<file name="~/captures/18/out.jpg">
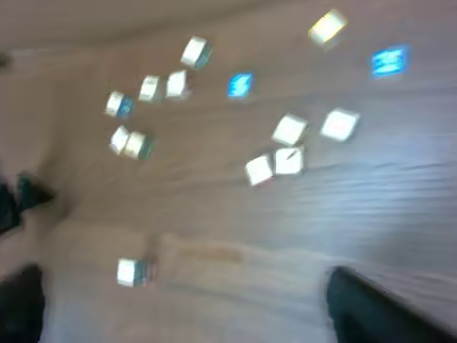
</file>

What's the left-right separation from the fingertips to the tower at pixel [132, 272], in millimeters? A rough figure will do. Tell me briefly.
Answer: 98 millimeters left.
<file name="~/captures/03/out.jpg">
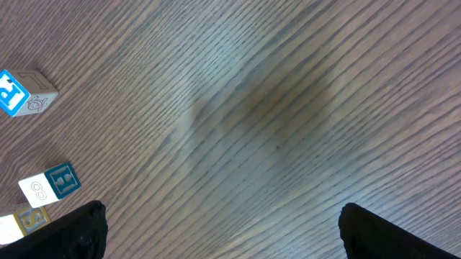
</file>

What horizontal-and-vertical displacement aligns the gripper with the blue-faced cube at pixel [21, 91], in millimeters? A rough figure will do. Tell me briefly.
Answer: Shift 182 millimeters left and 16 millimeters up.
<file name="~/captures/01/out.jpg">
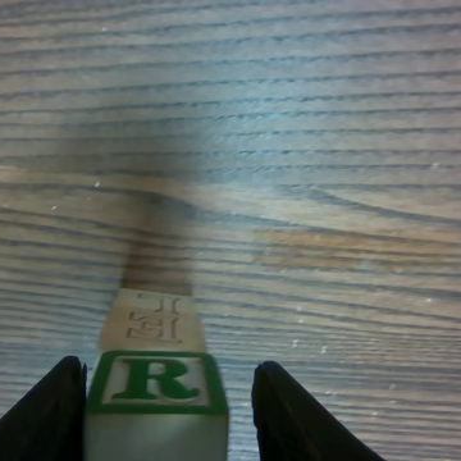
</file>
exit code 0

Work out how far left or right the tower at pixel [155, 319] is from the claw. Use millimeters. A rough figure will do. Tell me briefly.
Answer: I'd say 8 millimeters left.
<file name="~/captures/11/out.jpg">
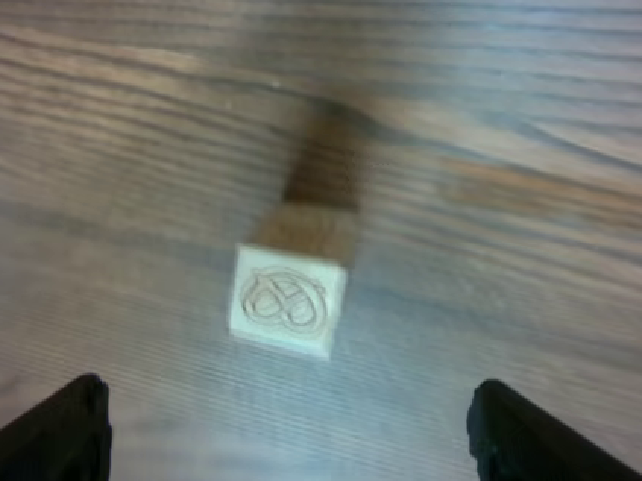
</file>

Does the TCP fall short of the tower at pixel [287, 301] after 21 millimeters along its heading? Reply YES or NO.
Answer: YES.
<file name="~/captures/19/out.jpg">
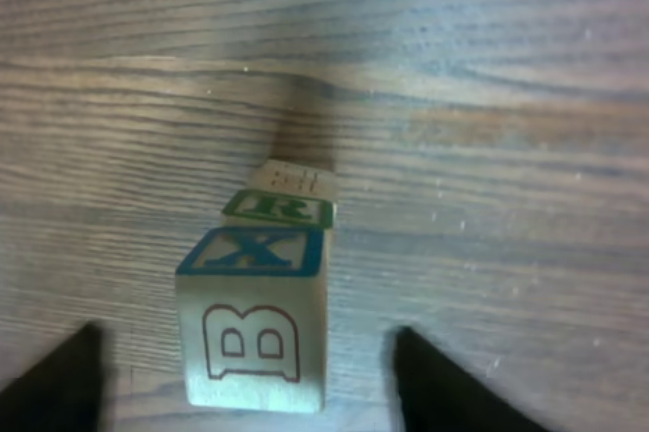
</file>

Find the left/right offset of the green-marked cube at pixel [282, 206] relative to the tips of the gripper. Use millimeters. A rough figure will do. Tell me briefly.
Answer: Close to 6 millimeters right.
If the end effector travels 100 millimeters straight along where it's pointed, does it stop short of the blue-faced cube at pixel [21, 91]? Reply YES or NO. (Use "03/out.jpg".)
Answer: YES.
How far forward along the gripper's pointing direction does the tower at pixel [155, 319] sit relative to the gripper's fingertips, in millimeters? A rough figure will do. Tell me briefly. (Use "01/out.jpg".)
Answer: Approximately 40 millimeters.
